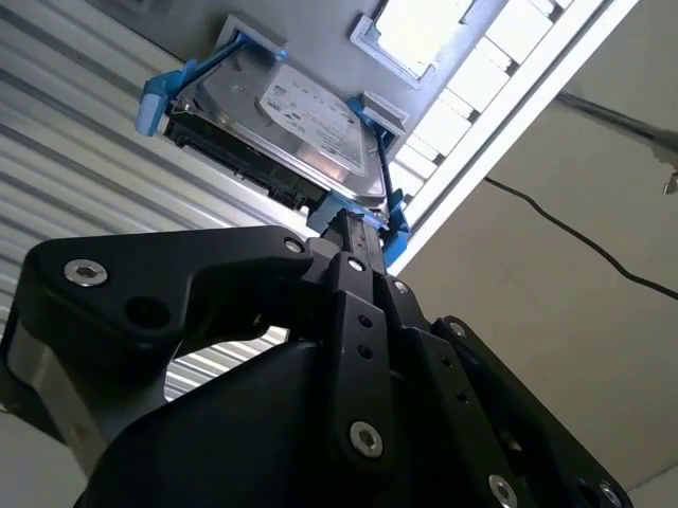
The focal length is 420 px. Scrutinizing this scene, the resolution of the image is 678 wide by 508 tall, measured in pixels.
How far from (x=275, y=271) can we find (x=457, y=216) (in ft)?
4.007

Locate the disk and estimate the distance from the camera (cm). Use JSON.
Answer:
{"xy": [308, 127], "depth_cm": 20.7}

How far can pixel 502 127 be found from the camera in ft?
1.016

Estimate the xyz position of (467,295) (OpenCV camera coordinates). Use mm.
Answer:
(445, 150, 1433)

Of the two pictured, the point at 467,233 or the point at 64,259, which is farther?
the point at 467,233

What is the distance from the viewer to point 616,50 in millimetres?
1004

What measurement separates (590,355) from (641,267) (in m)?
0.429

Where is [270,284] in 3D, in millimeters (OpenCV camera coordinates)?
(-17, 8, 107)

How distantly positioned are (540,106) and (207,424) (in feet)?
1.043

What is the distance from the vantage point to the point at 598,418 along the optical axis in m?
1.855

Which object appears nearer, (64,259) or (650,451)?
(64,259)

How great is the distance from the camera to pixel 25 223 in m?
0.360

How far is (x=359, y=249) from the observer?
14.0 centimetres

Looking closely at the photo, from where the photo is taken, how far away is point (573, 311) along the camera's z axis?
149.5cm

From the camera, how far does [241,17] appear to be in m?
0.273

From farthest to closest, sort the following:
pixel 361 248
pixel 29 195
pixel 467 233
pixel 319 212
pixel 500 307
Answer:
pixel 500 307 → pixel 467 233 → pixel 29 195 → pixel 319 212 → pixel 361 248

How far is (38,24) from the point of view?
279 mm

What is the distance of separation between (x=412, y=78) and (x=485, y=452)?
0.848ft
